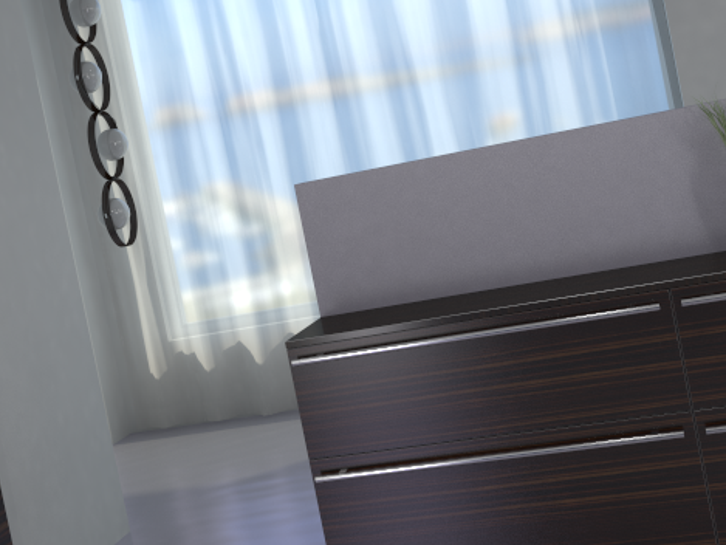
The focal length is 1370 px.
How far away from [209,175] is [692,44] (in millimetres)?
2631

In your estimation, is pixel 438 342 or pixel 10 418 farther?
pixel 10 418

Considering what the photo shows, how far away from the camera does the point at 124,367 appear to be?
7976 millimetres

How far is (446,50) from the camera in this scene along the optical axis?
7.27 meters

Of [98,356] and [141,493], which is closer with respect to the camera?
[141,493]

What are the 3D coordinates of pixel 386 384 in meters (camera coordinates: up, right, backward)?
(-0.33, 0.06, -4.06)

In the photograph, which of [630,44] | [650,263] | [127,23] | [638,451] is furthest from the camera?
[127,23]

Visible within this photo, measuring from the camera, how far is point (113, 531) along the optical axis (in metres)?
5.53

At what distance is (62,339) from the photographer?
536 centimetres

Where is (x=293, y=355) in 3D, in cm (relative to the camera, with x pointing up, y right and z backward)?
(-25, -21, -410)

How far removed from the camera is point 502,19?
7195 mm

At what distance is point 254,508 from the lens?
5.70 metres

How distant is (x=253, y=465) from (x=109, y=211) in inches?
55.1

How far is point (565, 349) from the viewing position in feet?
12.9

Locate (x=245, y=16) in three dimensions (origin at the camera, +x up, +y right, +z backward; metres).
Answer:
(1.40, -0.64, -7.47)

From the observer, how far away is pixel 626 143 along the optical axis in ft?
14.1

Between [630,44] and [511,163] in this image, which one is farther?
[630,44]

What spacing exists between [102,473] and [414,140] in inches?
109

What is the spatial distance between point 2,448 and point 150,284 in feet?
10.1

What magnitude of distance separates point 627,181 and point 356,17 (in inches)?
131

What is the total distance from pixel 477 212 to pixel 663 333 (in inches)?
30.9

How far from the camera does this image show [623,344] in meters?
3.91

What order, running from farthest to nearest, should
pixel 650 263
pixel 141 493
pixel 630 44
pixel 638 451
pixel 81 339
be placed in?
pixel 630 44 > pixel 141 493 > pixel 81 339 > pixel 650 263 > pixel 638 451
